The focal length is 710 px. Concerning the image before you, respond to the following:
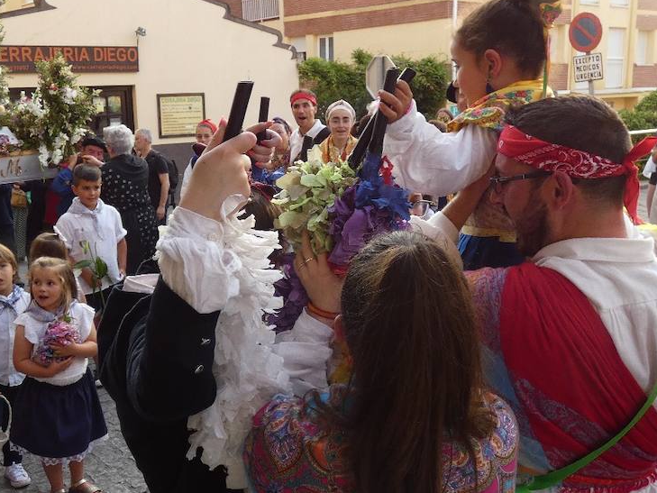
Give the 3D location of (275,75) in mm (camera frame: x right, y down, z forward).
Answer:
(-1476, -4721, 19505)

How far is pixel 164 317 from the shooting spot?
1.19 meters

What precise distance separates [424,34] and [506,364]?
21.4 metres

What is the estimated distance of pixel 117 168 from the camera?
6567 mm

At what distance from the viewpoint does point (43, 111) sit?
8508mm

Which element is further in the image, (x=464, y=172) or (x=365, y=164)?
(x=464, y=172)

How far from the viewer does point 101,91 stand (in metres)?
16.8

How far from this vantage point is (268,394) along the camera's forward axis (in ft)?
4.48

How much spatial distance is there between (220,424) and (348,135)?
18.0ft

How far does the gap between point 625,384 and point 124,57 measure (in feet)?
55.9

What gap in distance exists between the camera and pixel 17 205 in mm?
8044

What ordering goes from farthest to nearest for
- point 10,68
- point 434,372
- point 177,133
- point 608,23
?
point 608,23, point 177,133, point 10,68, point 434,372

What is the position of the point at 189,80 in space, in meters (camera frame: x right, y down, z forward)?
(-3.55, -4.23, 18.01)

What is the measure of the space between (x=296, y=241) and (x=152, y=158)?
674 centimetres

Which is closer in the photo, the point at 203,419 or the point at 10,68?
the point at 203,419

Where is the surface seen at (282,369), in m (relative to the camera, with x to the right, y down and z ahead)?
(-0.09, 0.24, 1.39)

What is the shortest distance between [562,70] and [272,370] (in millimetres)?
24368

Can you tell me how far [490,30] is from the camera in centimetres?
233

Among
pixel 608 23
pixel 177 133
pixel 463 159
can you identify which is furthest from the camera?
pixel 608 23

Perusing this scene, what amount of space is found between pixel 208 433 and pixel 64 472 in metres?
3.29

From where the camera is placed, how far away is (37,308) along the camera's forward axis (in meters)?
3.98

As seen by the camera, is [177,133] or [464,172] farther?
[177,133]

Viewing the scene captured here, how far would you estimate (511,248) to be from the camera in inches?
88.9
